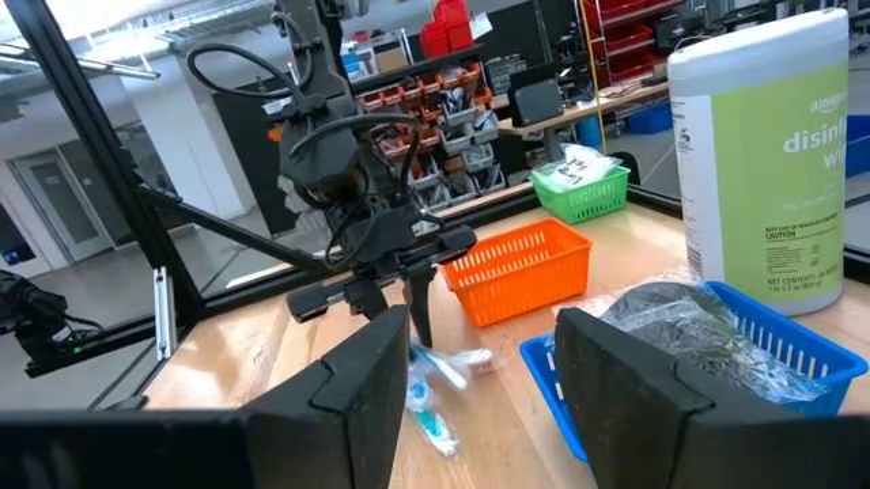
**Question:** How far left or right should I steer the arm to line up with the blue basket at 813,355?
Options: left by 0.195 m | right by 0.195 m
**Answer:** right by 0.195 m

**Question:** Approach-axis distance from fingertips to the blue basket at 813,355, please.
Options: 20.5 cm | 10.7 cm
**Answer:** 10.7 cm

